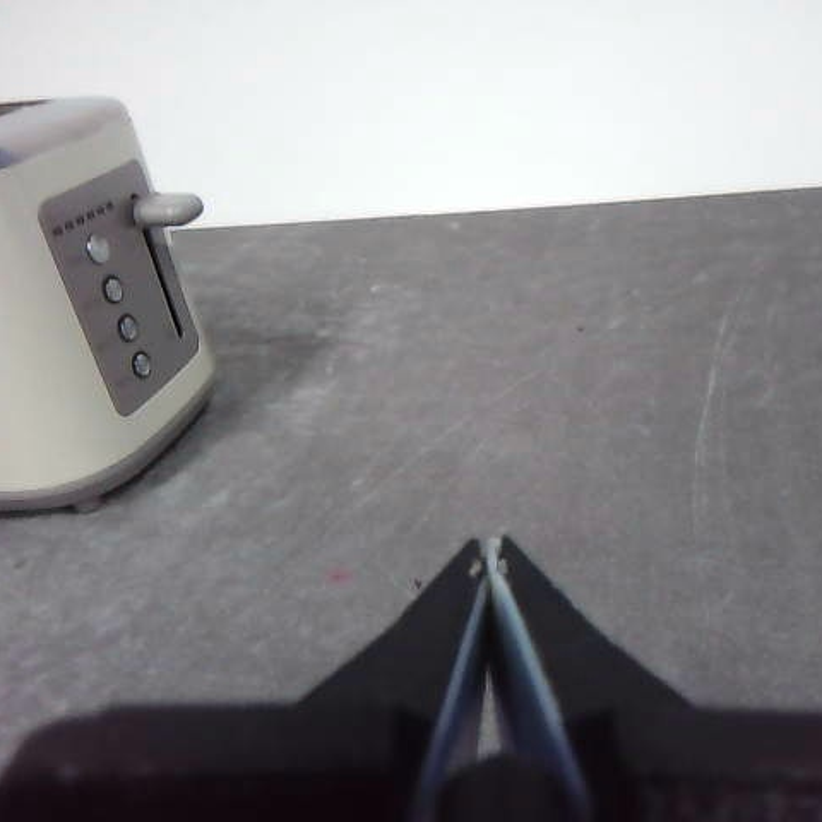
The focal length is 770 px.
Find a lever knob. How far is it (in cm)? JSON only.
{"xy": [168, 209], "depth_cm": 38.3}
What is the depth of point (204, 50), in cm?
73.6
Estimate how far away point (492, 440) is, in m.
0.412
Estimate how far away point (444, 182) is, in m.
0.770
